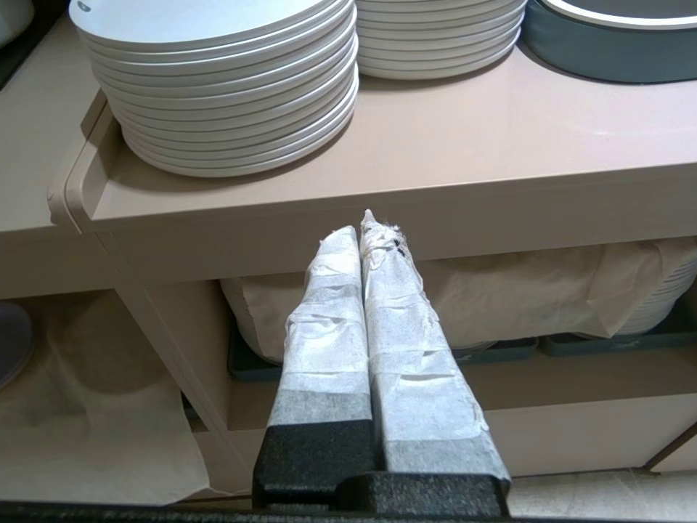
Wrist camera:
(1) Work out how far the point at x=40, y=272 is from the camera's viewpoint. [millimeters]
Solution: About 429 mm
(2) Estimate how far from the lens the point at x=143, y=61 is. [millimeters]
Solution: About 325 mm
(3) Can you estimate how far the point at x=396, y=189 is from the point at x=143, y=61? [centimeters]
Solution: About 21.7 cm
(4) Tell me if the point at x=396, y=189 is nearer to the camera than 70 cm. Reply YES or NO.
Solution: YES
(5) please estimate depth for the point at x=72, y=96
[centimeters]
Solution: About 52.9 cm
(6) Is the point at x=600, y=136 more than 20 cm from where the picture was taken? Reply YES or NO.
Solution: YES
